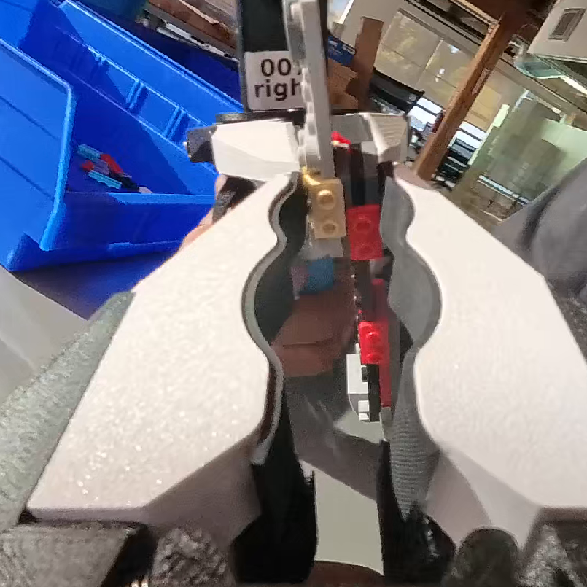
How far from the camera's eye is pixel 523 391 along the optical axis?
0.251ft

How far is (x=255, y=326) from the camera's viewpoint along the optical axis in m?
0.091

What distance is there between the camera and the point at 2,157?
0.947ft

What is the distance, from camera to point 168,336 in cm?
8.8

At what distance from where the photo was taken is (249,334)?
0.289 ft

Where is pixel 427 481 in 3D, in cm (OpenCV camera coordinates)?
(1.7, 2.2, 7.3)

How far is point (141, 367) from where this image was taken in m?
0.084

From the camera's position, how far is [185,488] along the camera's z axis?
69 millimetres

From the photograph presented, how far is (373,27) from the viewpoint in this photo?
1.891 metres

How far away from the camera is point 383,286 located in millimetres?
145

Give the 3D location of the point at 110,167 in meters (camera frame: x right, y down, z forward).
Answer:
(-0.148, -0.107, 0.488)

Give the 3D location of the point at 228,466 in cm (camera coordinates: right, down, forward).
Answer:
(-0.7, 2.0, 7.2)
